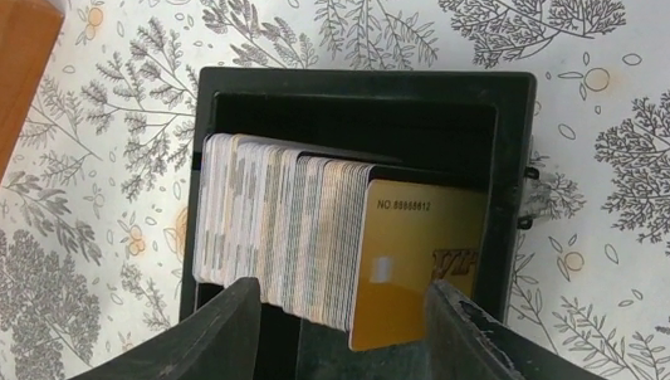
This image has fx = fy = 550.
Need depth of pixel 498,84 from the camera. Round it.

15 centimetres.

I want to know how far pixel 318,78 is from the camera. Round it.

About 18 centimetres.

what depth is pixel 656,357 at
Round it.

Depth: 20 centimetres.

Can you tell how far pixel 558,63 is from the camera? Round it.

Depth: 22 centimetres.

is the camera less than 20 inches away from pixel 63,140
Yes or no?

Yes

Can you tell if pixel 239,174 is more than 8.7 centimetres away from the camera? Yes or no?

Yes

